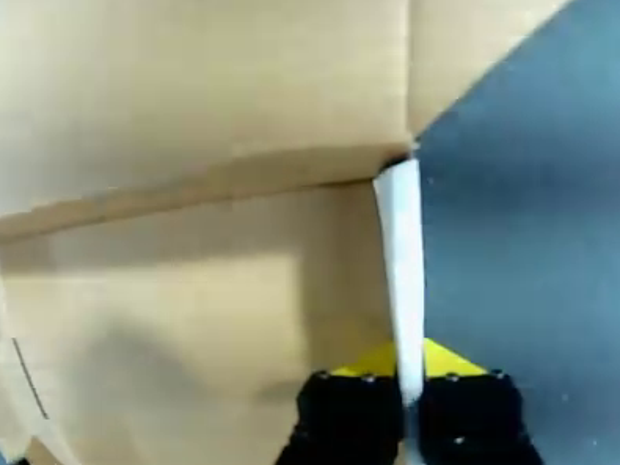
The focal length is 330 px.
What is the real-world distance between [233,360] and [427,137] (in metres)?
0.100

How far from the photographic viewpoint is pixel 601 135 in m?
0.097

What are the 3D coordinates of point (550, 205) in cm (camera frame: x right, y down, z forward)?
(9.0, -1.0, 10.0)

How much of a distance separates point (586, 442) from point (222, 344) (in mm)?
201

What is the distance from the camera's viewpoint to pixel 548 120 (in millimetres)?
98

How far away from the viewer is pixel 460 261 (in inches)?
4.06

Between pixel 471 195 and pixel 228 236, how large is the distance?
3.20 inches

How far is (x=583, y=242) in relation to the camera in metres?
0.101

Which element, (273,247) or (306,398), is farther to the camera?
(273,247)

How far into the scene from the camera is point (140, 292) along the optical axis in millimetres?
105

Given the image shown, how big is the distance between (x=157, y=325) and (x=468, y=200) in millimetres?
117

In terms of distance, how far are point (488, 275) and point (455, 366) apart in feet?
0.156

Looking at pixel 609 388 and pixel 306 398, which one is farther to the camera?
pixel 609 388

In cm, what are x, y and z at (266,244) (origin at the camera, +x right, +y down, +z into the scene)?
(-1.4, 0.4, 10.2)

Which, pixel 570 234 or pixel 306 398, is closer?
pixel 306 398

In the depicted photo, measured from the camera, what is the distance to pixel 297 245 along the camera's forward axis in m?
0.102

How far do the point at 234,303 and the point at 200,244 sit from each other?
0.022 meters

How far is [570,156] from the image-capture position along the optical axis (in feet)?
0.323

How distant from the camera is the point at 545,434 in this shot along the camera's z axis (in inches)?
4.32

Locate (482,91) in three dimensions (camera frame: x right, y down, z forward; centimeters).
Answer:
(5.9, -5.1, 9.8)

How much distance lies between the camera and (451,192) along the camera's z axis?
0.101 metres
